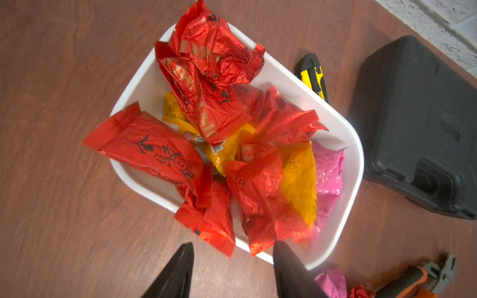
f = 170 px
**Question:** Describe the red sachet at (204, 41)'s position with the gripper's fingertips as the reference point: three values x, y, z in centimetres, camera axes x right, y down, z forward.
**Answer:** (-2.6, -13.8, 4.5)

